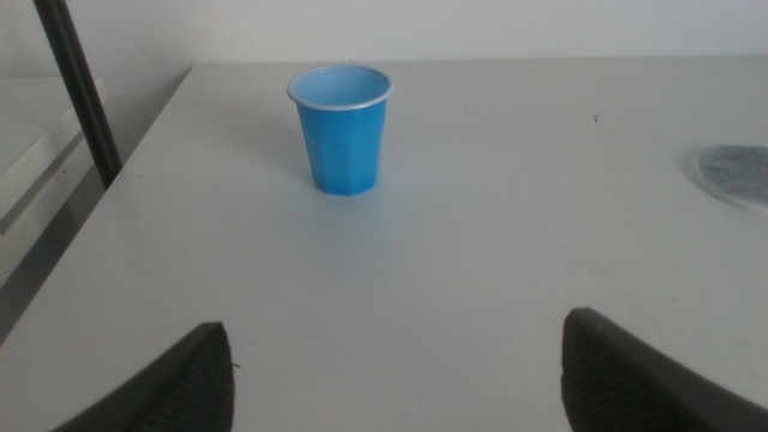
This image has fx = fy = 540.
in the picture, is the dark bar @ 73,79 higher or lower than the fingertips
Higher.
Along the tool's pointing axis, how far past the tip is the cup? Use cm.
32.4 cm.
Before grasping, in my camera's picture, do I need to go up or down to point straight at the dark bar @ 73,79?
Up.
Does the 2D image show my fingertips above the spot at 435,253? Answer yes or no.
No.
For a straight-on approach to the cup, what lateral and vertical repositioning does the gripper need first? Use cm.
3.7 cm to the left, 1.1 cm up.
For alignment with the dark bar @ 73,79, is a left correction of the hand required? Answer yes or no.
Yes.
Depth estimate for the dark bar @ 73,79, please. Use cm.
39.6 cm.
